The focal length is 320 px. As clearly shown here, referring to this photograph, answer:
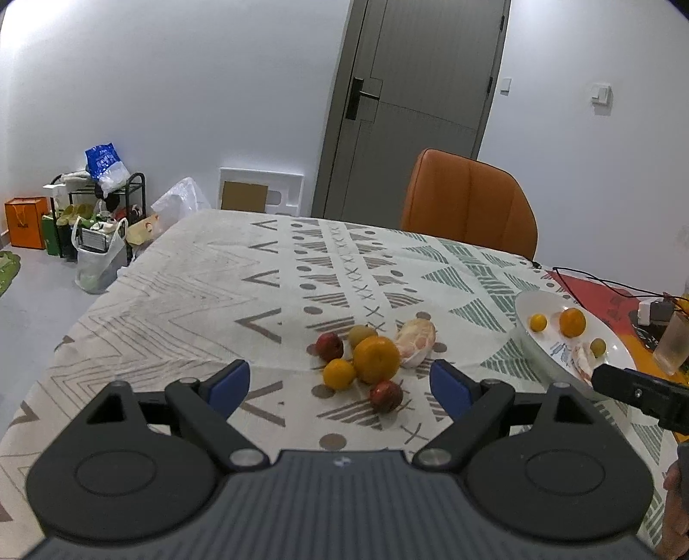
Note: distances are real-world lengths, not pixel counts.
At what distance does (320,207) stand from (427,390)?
1588 millimetres

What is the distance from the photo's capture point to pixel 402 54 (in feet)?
4.371

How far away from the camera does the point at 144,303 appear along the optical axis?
27.2 centimetres

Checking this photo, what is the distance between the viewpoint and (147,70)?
1.182 meters

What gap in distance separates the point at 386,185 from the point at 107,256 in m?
1.522

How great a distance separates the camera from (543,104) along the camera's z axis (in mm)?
1074

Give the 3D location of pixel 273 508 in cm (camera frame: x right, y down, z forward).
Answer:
(-1.2, 3.8, 4.5)

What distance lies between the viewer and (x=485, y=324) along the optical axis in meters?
0.362

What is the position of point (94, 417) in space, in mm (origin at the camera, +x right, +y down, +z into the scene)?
(-70, 37, 65)

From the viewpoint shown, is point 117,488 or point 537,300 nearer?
point 117,488

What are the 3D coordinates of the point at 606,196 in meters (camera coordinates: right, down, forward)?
(0.928, -0.321, 0.803)

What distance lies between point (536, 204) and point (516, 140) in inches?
15.18

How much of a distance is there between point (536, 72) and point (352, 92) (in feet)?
3.146

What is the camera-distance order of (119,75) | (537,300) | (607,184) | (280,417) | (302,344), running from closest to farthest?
(280,417) < (302,344) < (537,300) < (607,184) < (119,75)

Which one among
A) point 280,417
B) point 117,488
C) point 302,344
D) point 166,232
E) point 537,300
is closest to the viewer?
point 117,488

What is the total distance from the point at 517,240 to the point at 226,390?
0.950 m

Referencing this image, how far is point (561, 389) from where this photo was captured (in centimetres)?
8.1

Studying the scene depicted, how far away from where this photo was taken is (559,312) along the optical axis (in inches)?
15.03

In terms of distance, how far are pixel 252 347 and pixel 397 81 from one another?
1659 millimetres

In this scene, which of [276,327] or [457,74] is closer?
[276,327]

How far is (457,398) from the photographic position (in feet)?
0.363

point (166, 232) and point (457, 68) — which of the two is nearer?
point (166, 232)

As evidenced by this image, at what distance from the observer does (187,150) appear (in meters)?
1.473
